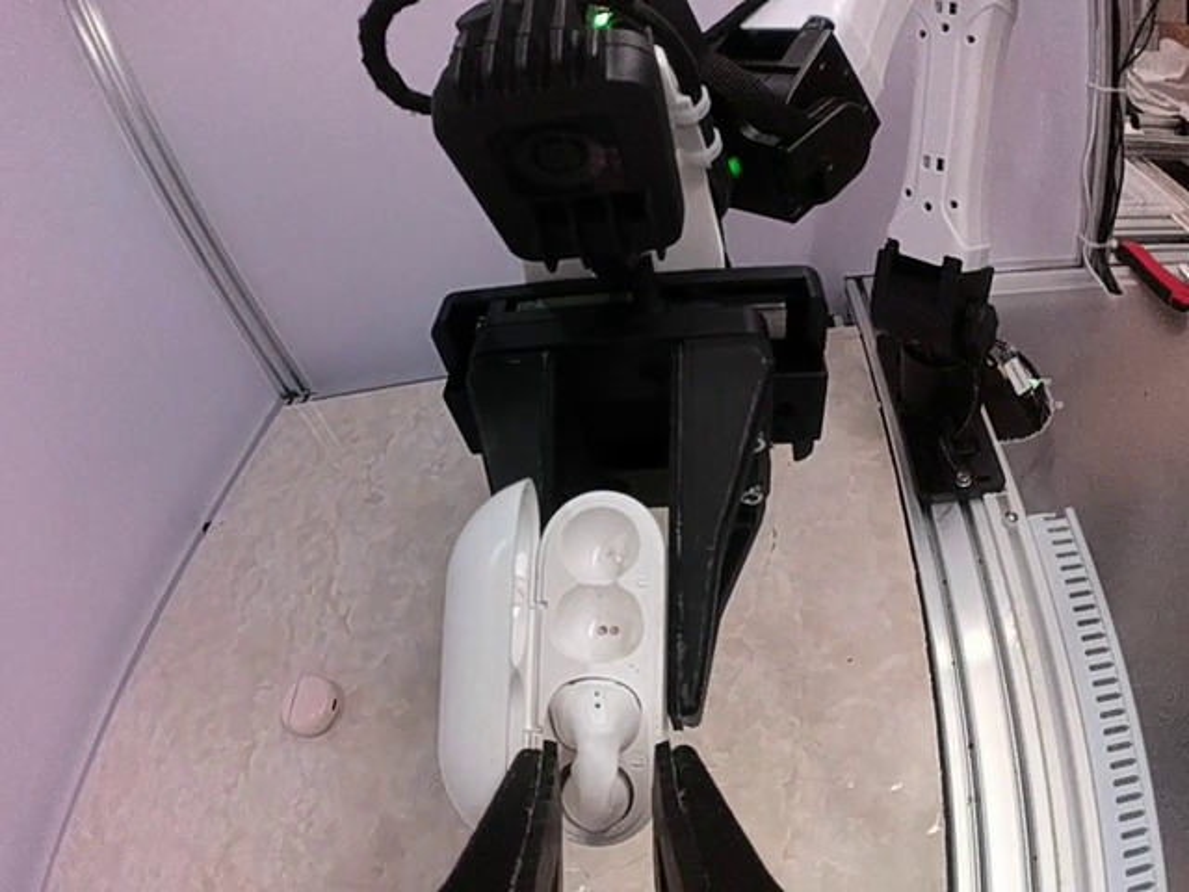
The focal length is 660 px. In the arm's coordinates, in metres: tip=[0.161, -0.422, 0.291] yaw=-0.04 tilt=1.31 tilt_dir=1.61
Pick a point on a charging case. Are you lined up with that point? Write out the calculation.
Charging case: pixel (554, 608)
Going straight down, the gripper lands at: (614, 783)
Error right in the picture ≈ -0.007 m
Error up in the picture ≈ 0.031 m
Picture right, in the arm's axes = (cos(yaw), sin(yaw)) = (cos(-0.04), sin(-0.04)) = (0.999, -0.040)
Picture up, in the arm's axes = (-sin(yaw), cos(yaw)) = (0.040, 0.999)
Move = error right × picture right + error up × picture up = -0.007 × (0.999, -0.040) + 0.031 × (0.040, 0.999) = (-0.006, 0.031) m
Target = tip + move = (0.161, -0.422) + (-0.006, 0.031) = (0.155, -0.391) m
Length of the move = √((-0.006)² + 0.031²) = 0.032 m
Lined up (within 0.02 m)? 0.032 ≥ 0.02, so no
